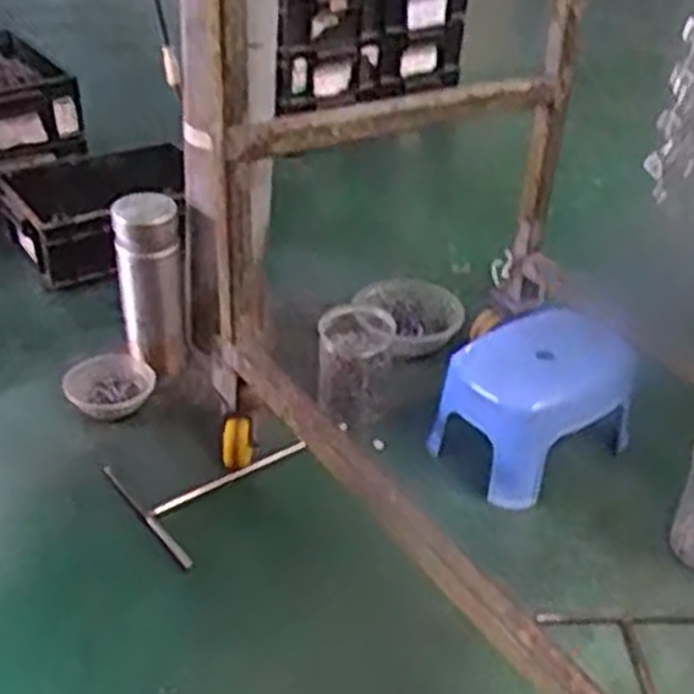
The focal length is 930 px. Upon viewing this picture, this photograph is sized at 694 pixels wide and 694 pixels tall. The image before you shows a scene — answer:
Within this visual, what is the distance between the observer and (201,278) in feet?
4.290

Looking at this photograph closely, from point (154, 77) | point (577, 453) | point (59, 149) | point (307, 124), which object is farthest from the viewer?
point (154, 77)

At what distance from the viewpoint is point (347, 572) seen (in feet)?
3.291

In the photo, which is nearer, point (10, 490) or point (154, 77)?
point (10, 490)

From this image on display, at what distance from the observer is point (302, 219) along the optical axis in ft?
6.241

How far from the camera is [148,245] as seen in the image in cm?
121.8

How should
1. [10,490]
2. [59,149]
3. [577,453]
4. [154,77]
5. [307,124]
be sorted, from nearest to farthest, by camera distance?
[307,124] → [10,490] → [577,453] → [59,149] → [154,77]

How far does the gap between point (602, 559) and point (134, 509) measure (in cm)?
55.8

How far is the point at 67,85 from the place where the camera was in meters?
1.746

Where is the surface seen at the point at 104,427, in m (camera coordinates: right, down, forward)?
(-0.323, 0.108, 1.250)

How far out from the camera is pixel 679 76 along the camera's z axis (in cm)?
100.9

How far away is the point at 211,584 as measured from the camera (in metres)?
1.017

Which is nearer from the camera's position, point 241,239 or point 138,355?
point 241,239

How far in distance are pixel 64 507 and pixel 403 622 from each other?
0.436 metres

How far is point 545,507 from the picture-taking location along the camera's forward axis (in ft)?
3.774

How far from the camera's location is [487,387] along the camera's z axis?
1165 millimetres

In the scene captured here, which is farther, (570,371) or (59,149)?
(59,149)

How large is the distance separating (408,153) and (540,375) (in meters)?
0.986

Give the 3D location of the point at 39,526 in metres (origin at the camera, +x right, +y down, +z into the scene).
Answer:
(-0.355, 0.208, 1.083)

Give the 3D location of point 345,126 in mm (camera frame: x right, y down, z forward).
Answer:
(-1, -248, 1054)

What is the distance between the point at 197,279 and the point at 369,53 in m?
1.006

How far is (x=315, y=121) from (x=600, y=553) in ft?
1.964

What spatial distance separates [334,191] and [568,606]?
1.233m
